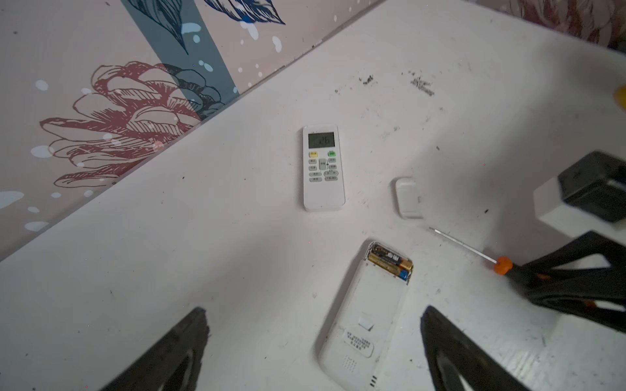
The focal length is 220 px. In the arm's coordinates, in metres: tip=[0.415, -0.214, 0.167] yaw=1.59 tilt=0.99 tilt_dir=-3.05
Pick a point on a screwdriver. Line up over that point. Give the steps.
Screwdriver: pixel (505, 267)
Going straight down, the gripper lands at: (326, 322)
Gap right in the image ≈ 0.190 m
Gap up in the image ≈ 0.044 m
Image right, in the arm's axes = (cos(yaw), sin(yaw)) = (cos(1.59), sin(1.59)) = (-0.019, 1.000)
Image up, in the arm's axes = (-sin(yaw), cos(yaw)) = (-1.000, -0.019)
Move = gap right × image right + gap up × image up = 0.190 × (-0.019, 1.000) + 0.044 × (-1.000, -0.019) = (-0.048, 0.189) m
Target = tip + move = (0.415, -0.214) + (-0.048, 0.189) = (0.367, -0.025) m
Distance to move = √((-0.048)² + 0.189²) = 0.195 m
Lined up before moving (within 0.02 m)? 0.195 ≥ 0.02, so no
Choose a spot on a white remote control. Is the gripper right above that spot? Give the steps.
White remote control: pixel (324, 196)
Going straight down, the gripper lands at: (326, 322)
Gap right in the image ≈ 0.004 m
Gap up in the image ≈ 0.132 m
Image right, in the arm's axes = (cos(yaw), sin(yaw)) = (cos(1.59), sin(1.59)) = (-0.019, 1.000)
Image up, in the arm's axes = (-sin(yaw), cos(yaw)) = (-1.000, -0.019)
Move = gap right × image right + gap up × image up = 0.004 × (-0.019, 1.000) + 0.132 × (-1.000, -0.019) = (-0.132, 0.001) m
Target = tip + move = (0.415, -0.214) + (-0.132, 0.001) = (0.283, -0.213) m
Distance to move = √((-0.132)² + 0.001²) = 0.132 m
Lined up (within 0.02 m)? 0.132 ≥ 0.02, so no
